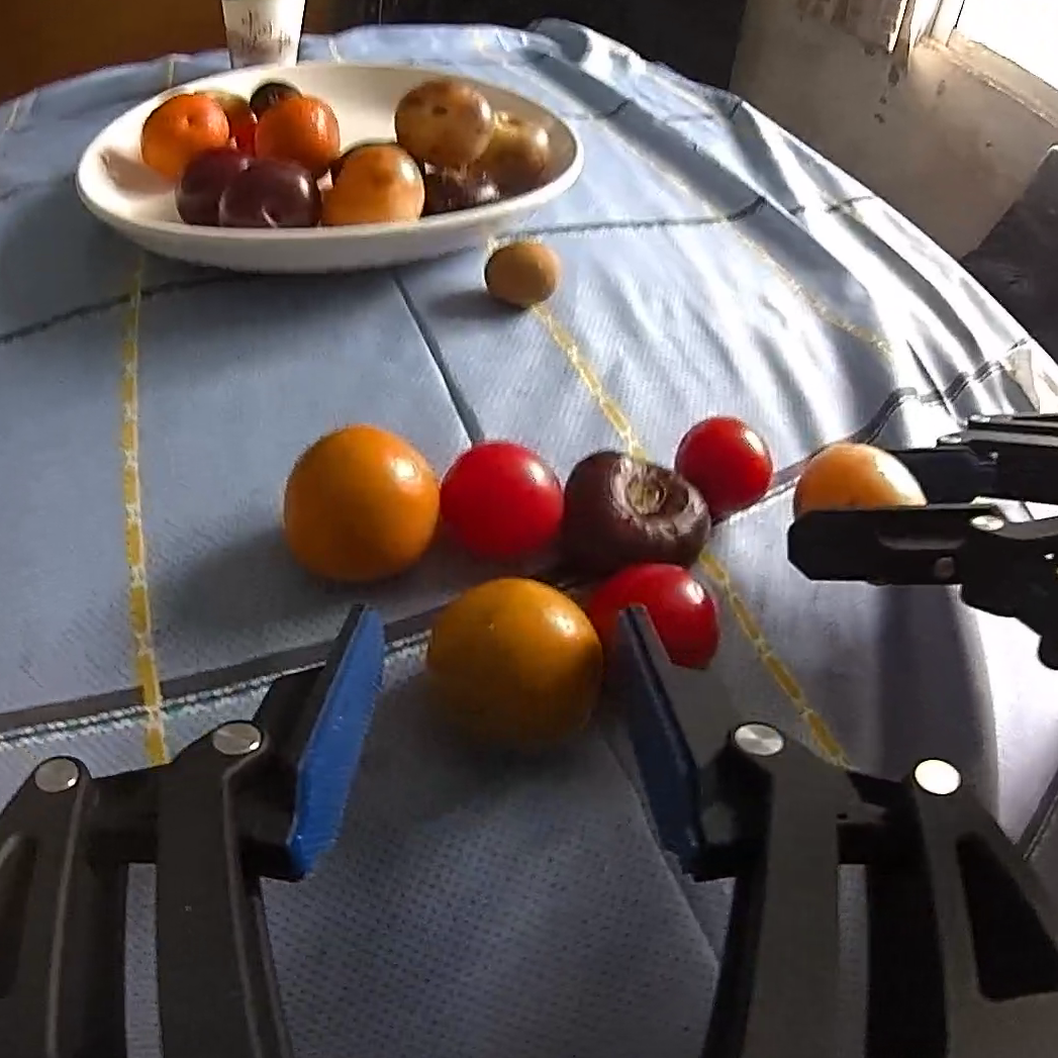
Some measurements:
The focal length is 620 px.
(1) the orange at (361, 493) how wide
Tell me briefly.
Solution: Something like 1.5 inches.
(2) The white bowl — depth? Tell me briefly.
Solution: Roughly 9.6 inches.
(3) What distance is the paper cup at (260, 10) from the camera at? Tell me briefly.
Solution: 13.9 inches from the camera.
